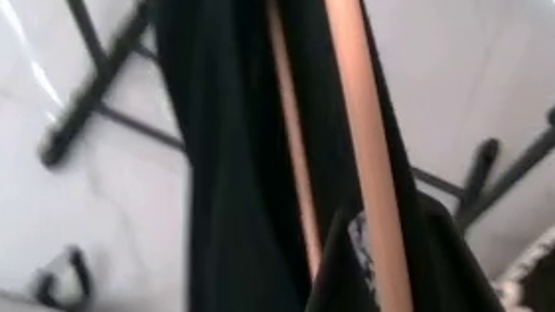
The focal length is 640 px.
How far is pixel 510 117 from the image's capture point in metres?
1.251

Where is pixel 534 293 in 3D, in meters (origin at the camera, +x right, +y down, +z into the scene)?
(0.457, 0.241, 1.086)

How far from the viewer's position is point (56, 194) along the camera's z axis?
115.8 cm

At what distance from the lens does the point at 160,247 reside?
3.708 feet

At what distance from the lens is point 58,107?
4.002 ft

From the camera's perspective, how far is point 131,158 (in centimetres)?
118.8

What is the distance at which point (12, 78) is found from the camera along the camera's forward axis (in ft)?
4.061

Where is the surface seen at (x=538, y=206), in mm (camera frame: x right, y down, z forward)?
(502, 94, 1190)

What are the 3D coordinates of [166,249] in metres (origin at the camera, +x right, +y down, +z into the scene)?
(-0.189, 0.163, 1.128)

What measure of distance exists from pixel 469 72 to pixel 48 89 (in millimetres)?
805

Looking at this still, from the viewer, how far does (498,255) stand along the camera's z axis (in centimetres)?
114.6

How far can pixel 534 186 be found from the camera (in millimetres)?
1204

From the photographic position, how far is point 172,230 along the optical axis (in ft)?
3.750

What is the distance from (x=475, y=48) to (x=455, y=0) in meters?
0.114
